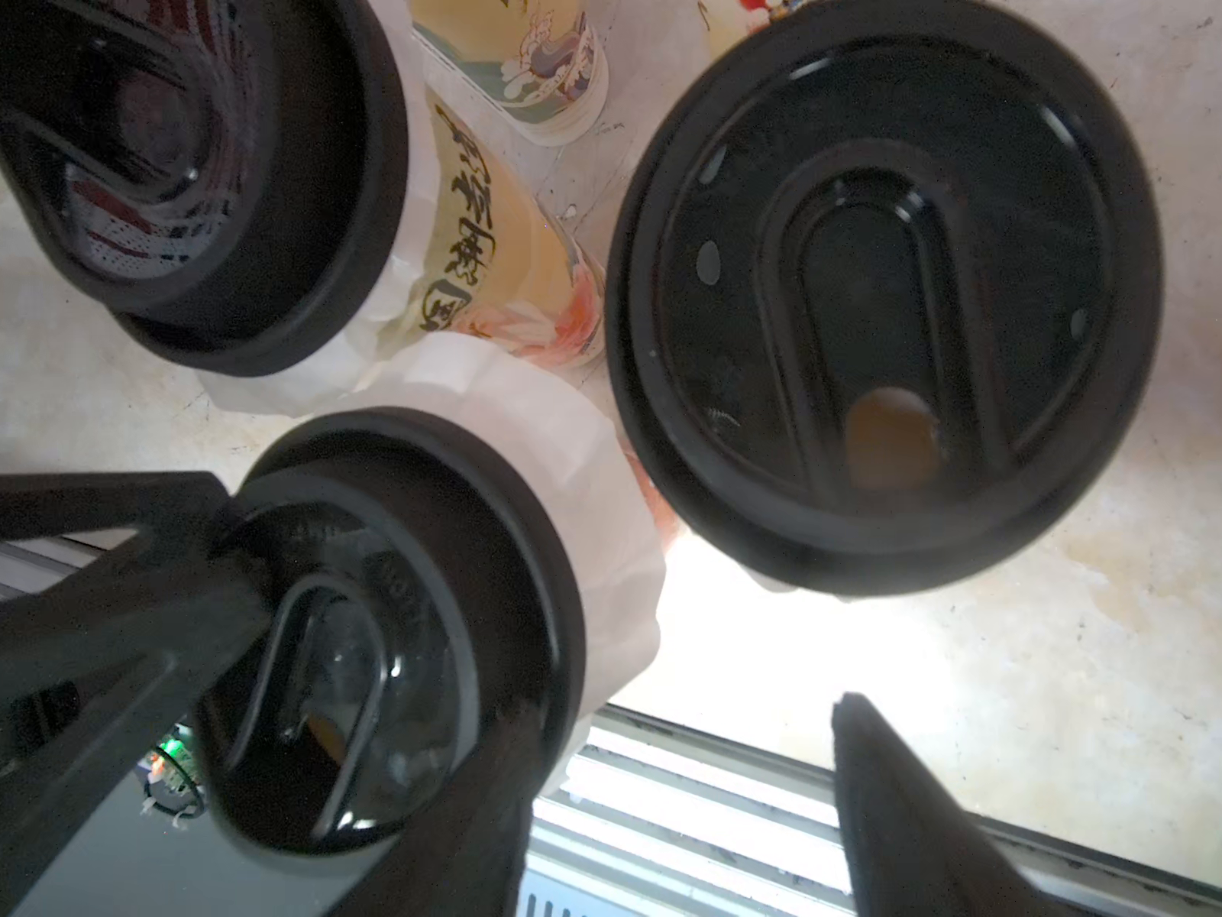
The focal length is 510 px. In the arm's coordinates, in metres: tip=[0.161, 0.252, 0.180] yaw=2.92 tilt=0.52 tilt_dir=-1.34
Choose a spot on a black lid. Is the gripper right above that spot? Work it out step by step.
Black lid: pixel (397, 533)
Where the gripper would land: (764, 556)
Error right in the picture ~ -0.044 m
Error up in the picture ~ 0.037 m
Picture right, in the arm's axes = (cos(yaw), sin(yaw)) = (cos(2.92), sin(2.92)) = (-0.976, 0.220)
Picture up, in the arm's axes = (-sin(yaw), cos(yaw)) = (-0.220, -0.976)
Move = error right * picture right + error up * picture up = -0.044 * (-0.976, 0.220) + 0.037 * (-0.220, -0.976) = (0.035, -0.046) m
New position = tip + move = (0.161, 0.252) + (0.035, -0.046) = (0.196, 0.206) m
Distance to move = sqrt(0.035**2 + (-0.046)**2) = 0.058 m
Lined up (within 0.02 m)? 0.058 >= 0.02, so no
